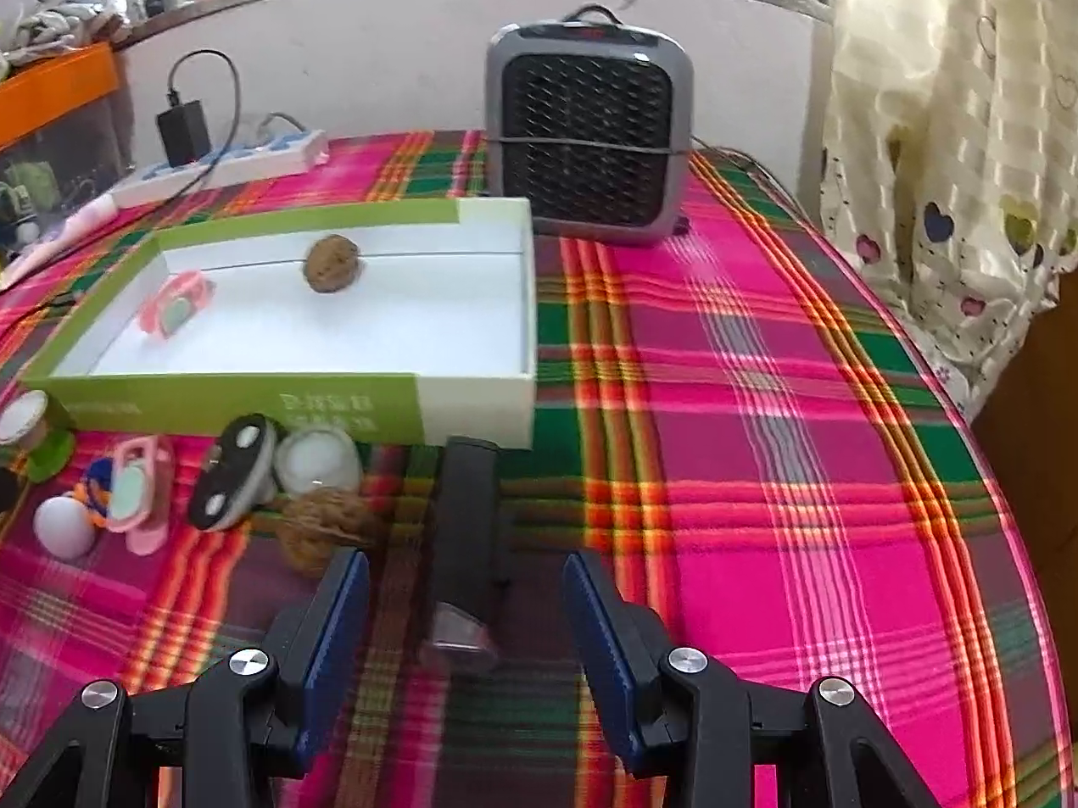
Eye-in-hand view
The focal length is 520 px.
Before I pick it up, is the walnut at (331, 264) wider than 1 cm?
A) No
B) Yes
B) Yes
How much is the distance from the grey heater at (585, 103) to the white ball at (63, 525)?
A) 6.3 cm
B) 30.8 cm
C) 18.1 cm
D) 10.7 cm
B) 30.8 cm
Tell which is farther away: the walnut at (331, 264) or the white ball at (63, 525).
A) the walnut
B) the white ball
A) the walnut
